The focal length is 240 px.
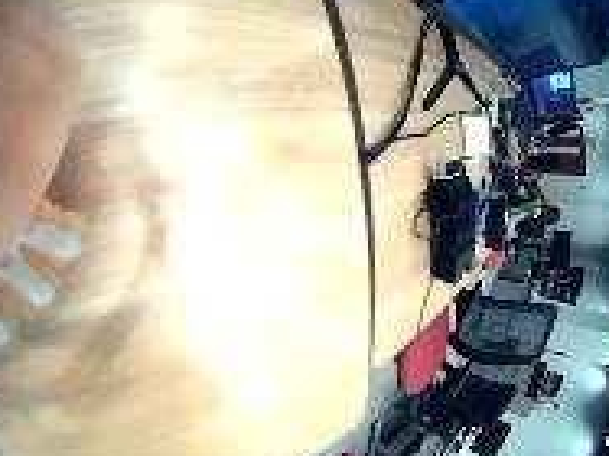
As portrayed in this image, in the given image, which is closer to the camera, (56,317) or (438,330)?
(56,317)

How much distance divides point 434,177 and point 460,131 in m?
0.20

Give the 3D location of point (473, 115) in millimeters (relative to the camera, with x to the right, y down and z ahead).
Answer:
(466, -283, 554)

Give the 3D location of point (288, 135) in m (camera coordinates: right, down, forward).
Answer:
(-0.011, -0.072, 0.184)

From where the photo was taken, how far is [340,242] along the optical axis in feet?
0.76

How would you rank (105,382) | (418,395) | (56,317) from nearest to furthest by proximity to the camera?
(56,317), (105,382), (418,395)

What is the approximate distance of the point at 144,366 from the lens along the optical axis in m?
0.14

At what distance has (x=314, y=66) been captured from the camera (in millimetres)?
191

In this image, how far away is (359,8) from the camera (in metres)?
0.28

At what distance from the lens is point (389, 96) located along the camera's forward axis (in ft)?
1.08

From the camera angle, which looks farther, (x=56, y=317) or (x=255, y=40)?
(x=255, y=40)

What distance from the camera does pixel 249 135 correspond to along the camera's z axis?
165 mm

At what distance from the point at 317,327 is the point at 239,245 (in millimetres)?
117

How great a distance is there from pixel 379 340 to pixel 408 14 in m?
0.60

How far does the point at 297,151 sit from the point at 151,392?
22.3cm

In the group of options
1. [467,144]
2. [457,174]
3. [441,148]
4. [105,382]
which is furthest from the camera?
[467,144]

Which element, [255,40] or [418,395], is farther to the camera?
[418,395]

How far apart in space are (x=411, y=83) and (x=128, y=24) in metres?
0.40

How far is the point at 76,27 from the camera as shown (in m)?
0.08

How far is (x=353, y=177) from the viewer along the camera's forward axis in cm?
23.3

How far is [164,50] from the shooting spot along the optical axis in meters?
0.12

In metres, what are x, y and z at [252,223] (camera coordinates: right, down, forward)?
(-0.038, -0.003, 0.176)

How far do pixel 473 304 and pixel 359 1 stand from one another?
1.07 metres
